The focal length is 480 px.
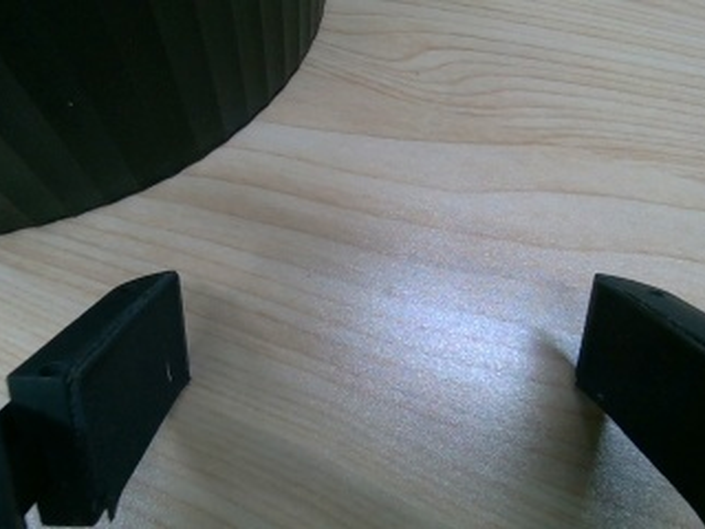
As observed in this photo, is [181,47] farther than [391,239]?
No

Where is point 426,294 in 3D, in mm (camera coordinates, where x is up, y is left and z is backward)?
(-7, -17, -111)

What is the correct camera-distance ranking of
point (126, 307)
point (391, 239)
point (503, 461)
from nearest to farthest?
point (126, 307) < point (503, 461) < point (391, 239)

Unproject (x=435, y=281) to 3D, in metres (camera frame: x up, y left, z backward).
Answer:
(-0.004, -0.019, -0.112)

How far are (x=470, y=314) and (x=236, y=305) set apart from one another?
0.173 ft

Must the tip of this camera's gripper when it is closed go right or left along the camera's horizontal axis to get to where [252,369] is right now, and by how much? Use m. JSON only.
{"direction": "left", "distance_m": 0.027}

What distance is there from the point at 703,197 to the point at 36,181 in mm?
161

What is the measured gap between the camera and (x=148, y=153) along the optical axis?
11.2 cm

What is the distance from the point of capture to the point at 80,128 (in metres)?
0.096

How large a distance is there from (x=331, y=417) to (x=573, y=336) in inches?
2.21

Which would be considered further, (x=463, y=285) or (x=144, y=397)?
(x=463, y=285)

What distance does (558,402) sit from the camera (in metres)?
0.100

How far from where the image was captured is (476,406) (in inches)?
3.90

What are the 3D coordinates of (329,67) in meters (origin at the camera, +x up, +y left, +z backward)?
(0.060, 0.007, -0.144)

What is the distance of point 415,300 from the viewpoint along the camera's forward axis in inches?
4.32

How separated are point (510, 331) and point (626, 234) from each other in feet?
0.136

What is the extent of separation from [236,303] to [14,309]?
0.051 metres

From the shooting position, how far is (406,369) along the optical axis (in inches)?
4.03

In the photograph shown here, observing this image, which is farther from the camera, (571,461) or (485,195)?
(485,195)

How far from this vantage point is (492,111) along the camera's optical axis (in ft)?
0.451

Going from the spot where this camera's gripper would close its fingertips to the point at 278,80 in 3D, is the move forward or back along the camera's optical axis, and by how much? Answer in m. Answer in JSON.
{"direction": "forward", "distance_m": 0.022}

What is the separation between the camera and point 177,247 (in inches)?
4.51

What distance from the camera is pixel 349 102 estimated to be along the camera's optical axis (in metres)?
0.138

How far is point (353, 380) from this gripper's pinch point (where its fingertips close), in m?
0.022

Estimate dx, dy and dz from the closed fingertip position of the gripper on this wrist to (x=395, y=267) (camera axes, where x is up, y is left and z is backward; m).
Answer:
(0.006, -0.004, -0.001)

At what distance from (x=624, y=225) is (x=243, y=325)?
3.77 inches

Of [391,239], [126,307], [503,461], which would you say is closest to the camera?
[126,307]
